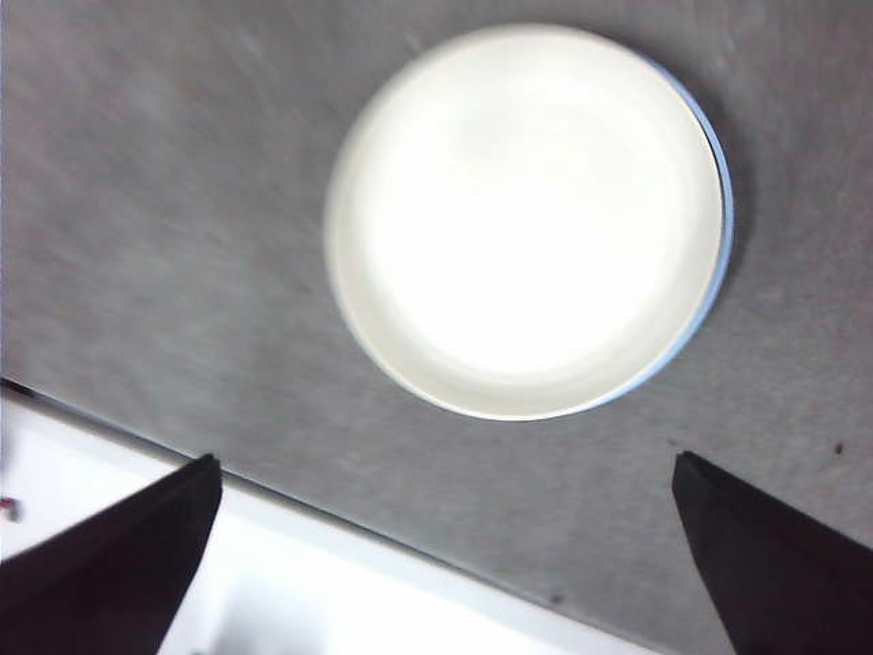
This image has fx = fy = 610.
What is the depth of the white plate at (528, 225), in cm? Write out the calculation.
Real size ≈ 22.2 cm
Opposite edges: (324, 242), (730, 201)
Size in the image = √((730 − 324)² + (242 − 201)²) = 408 px
Distance from the camera = focal length × real size / size in the image = 610 × 22.2 / 408 = 33.2 cm
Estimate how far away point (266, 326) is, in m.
0.411
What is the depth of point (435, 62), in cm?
34.0
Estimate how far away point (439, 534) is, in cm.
37.0
